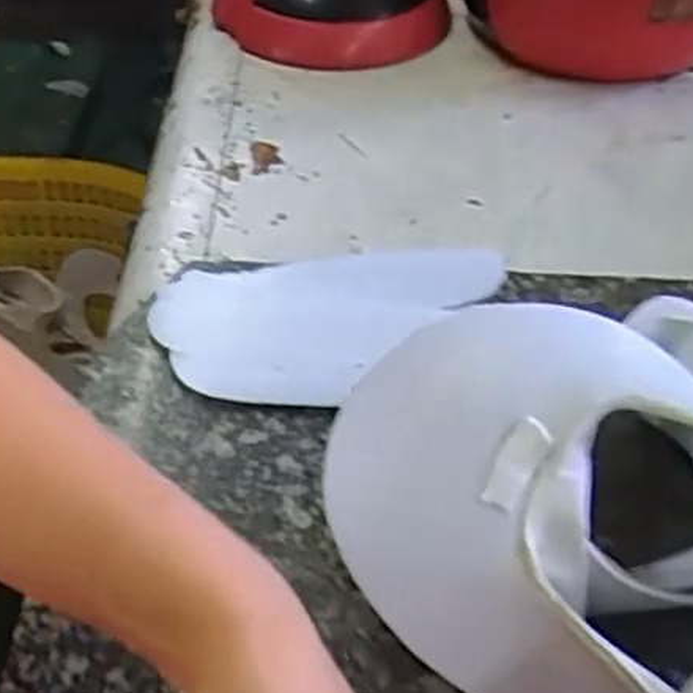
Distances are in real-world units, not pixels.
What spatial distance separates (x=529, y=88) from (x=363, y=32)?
0.373 ft

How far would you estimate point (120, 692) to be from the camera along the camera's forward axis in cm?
31.0

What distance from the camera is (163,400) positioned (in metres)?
0.40

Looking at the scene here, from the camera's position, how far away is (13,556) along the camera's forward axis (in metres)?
0.27

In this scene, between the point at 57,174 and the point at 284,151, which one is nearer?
the point at 284,151

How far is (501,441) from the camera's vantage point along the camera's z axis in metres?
0.30

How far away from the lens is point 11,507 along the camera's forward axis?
26.4 centimetres

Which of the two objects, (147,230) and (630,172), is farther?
(630,172)

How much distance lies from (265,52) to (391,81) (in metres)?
0.09

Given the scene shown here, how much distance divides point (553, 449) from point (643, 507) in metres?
0.10

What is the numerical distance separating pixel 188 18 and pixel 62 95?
1.26m

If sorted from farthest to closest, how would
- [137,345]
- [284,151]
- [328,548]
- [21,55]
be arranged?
[21,55], [284,151], [137,345], [328,548]

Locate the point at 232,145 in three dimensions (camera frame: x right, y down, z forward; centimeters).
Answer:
(-6.8, -11.9, 55.9)

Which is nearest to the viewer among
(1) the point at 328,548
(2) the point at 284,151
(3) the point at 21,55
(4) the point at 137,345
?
(1) the point at 328,548

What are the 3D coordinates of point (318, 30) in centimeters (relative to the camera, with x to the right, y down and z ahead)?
(-1.8, -20.4, 61.4)

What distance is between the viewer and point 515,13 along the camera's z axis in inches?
24.13

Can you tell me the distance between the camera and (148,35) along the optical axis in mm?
1110

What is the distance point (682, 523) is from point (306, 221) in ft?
0.81

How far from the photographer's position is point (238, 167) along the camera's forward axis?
546 mm

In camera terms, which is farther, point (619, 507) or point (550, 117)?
point (550, 117)

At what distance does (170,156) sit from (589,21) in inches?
10.72

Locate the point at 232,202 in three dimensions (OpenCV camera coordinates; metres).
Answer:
(-0.063, -0.079, 0.521)

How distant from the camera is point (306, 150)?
55.5 cm
